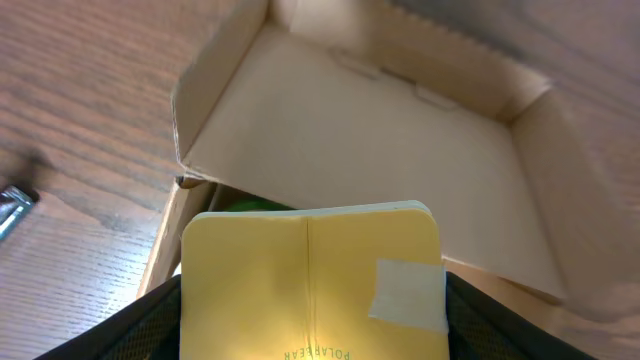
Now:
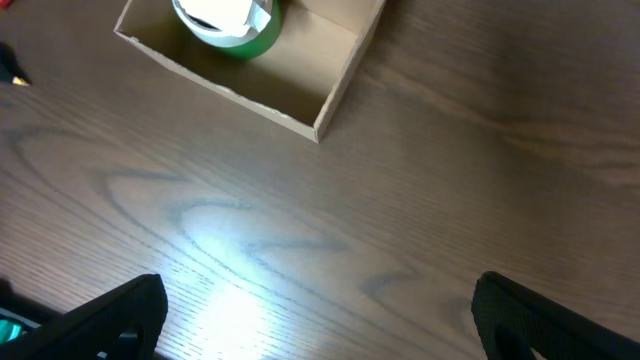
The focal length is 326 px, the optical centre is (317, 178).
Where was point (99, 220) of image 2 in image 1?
out of view
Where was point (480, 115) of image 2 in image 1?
[583, 318]
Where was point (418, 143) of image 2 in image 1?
out of view
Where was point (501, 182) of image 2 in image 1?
out of view
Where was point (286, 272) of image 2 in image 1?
out of view
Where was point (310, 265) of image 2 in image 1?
out of view
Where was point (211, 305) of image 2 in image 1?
out of view
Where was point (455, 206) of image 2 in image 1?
out of view
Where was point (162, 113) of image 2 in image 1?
out of view
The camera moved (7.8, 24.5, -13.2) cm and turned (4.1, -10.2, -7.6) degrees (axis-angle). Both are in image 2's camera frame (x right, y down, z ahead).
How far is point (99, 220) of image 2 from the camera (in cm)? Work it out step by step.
Same point in image 1: out of view, so can't triangulate
Depth ~ 37.0 cm
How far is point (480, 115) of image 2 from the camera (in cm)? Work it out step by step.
Same point in image 1: (583, 318)
Lens distortion: small
With the camera's turn undone = (583, 318) rotated by (-4.1, 10.2, 7.6) degrees = (683, 424)
Disparity in y = 424 - 115 = 309 px
Pixels from centre = 424 - 178 = 246 px
Depth = (focal length * move down - pixels from centre * move ahead) / disparity = (326 * 24.5 - 246 * (-13.2)) / 309 = (7987 - (-3247.2)) / 309 = 11234.2 / 309 = 36.4 cm
